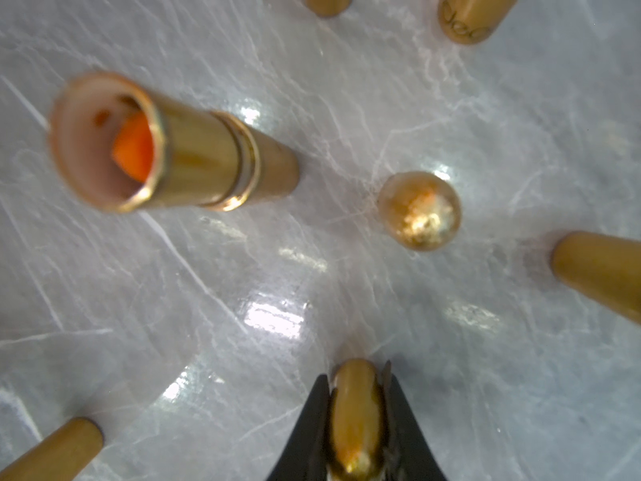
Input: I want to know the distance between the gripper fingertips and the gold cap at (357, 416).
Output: 17 mm
